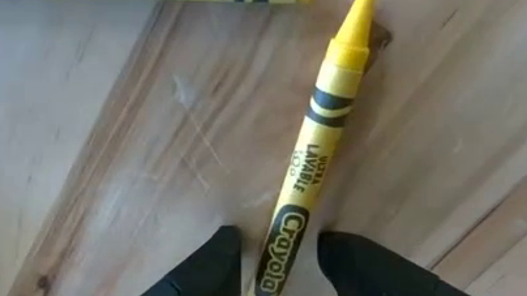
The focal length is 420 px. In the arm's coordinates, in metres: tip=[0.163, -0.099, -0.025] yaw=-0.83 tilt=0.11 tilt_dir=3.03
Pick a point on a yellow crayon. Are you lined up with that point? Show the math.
Yellow crayon: pixel (303, 176)
Where the gripper would land: (296, 247)
Offset right in the picture ≈ 0.002 m
Offset up in the picture ≈ 0.026 m
Picture right, in the arm's axes = (cos(yaw), sin(yaw)) = (cos(-0.83), sin(-0.83)) = (0.675, -0.738)
Picture up, in the arm's axes = (-sin(yaw), cos(yaw)) = (0.738, 0.675)
Move = offset right · picture right + offset up · picture up = 0.002 · (0.675, -0.738) + 0.026 · (0.738, 0.675) = (0.021, 0.016) m
Target = tip + move = (0.163, -0.099) + (0.021, 0.016) = (0.184, -0.083) m
Distance to move = √(0.021² + 0.016²) = 0.026 m
Lined up (within 0.02 m)? 0.026 ≥ 0.02, so no
